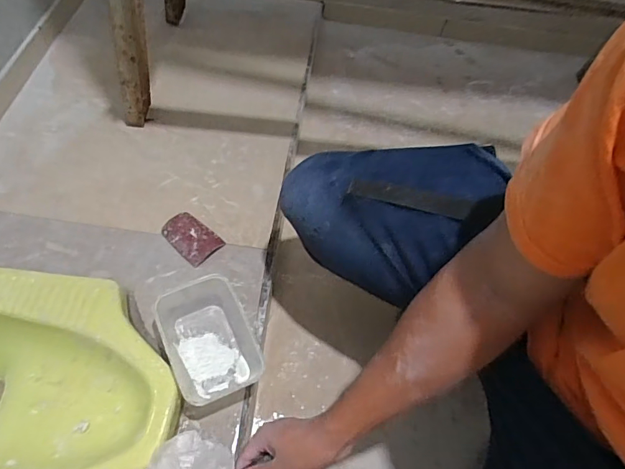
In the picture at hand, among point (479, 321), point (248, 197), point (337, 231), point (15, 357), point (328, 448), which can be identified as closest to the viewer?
point (479, 321)

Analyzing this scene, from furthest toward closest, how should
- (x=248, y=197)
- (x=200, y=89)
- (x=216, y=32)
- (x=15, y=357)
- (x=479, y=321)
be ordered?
(x=216, y=32)
(x=200, y=89)
(x=248, y=197)
(x=15, y=357)
(x=479, y=321)

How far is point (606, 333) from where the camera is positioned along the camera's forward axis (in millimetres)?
336

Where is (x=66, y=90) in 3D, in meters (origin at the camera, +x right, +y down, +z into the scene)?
(-0.529, -0.310, 0.904)

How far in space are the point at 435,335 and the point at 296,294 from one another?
413 mm

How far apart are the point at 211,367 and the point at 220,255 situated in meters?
0.194

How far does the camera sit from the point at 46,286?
0.628 meters

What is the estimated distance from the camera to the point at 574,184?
31.7 centimetres

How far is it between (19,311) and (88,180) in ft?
0.919

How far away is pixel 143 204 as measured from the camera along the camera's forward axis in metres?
0.787

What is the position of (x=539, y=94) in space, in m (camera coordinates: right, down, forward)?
(0.584, -0.362, 1.207)

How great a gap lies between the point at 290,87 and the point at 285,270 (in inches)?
17.02

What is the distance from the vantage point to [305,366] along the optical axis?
73.9 cm

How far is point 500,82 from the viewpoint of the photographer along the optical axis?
1.211m

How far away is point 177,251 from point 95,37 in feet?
2.058

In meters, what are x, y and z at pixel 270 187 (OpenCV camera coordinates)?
(-0.081, -0.089, 0.837)

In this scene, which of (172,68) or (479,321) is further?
(172,68)

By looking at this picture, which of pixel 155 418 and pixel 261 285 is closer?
pixel 155 418

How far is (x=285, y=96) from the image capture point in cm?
98.1

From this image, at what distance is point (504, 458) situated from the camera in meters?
0.430

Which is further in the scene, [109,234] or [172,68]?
[172,68]

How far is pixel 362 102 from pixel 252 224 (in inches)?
18.82

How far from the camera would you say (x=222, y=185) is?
2.707 ft
